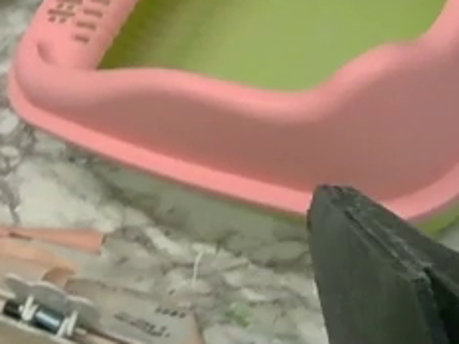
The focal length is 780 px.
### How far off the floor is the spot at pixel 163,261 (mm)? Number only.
0

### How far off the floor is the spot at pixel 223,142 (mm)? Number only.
111

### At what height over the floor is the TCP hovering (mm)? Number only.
324

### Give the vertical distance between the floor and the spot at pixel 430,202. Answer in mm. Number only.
83

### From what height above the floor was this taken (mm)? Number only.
436

